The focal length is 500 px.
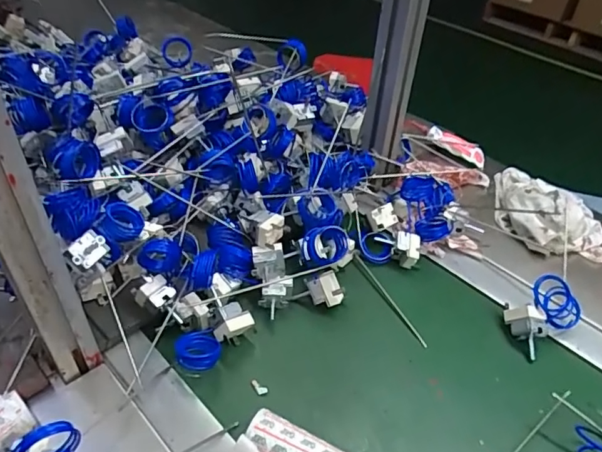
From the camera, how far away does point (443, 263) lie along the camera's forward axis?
2.159 feet

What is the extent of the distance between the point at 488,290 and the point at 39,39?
0.913m

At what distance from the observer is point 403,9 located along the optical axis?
0.594 meters

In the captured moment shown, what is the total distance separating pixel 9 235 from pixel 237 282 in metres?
0.257

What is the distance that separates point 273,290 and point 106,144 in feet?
0.831

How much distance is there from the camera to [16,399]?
44.9 cm

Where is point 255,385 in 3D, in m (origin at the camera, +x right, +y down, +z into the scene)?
(-0.046, 0.162, 0.511)

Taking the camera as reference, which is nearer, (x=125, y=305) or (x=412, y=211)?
(x=125, y=305)

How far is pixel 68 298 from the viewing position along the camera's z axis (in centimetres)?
44.4

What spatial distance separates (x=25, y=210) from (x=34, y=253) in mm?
41

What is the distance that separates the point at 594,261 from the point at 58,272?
63.0 cm

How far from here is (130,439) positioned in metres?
0.455

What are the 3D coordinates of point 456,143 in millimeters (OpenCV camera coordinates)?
(251, -134, 813)

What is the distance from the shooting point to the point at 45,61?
690 mm

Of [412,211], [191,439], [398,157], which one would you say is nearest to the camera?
[191,439]

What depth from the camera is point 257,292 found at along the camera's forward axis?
57.2 centimetres

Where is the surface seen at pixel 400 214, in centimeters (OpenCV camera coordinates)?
(13.5, -1.6, 68.2)

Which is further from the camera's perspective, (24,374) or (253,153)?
(253,153)

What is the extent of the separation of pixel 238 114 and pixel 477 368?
42.5 centimetres

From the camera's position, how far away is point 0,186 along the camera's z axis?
0.348 meters

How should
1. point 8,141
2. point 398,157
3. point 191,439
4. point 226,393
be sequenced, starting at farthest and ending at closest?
point 398,157 → point 226,393 → point 191,439 → point 8,141

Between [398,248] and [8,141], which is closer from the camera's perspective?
[8,141]

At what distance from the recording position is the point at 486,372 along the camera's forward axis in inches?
21.98
